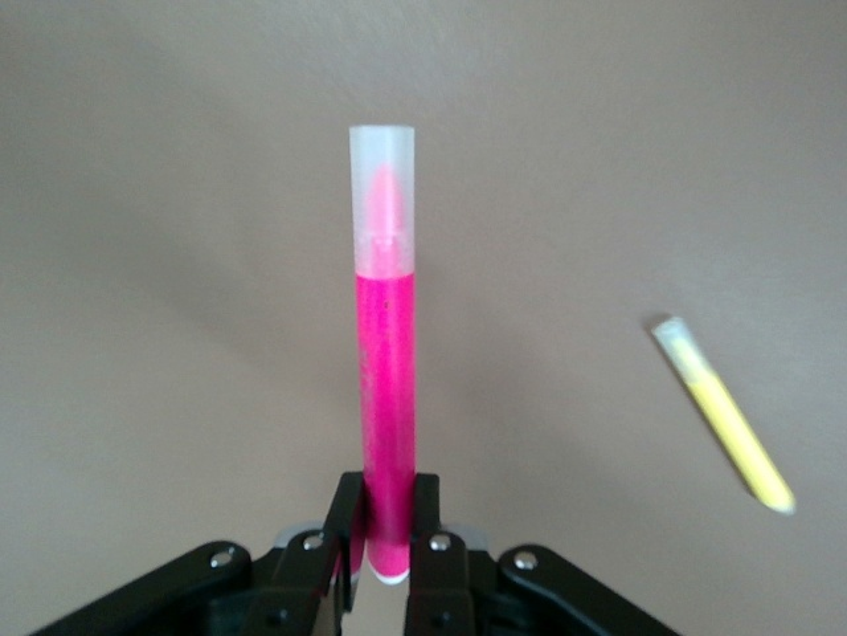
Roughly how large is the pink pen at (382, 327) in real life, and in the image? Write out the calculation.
Physical size ~ 13.1 cm
Edges: (382, 126), (384, 582)
Size in the image = sqrt((384 - 382)**2 + (582 - 126)**2) = 456 px
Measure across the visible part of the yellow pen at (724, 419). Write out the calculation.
Physical size ~ 1.7 cm
Edges: (712, 427), (739, 410)
Size in the image = sqrt((739 - 712)**2 + (427 - 410)**2) = 32 px
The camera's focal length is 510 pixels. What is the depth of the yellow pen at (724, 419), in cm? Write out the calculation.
Depth = focal length * physical size / size in the image = 510 * 1.7 / 32 = 27.1 cm
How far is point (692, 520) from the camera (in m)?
0.303
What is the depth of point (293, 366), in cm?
28.7
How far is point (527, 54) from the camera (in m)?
0.247
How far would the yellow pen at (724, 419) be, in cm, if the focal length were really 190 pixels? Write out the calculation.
Depth = focal length * physical size / size in the image = 190 * 1.7 / 32 = 10.1 cm
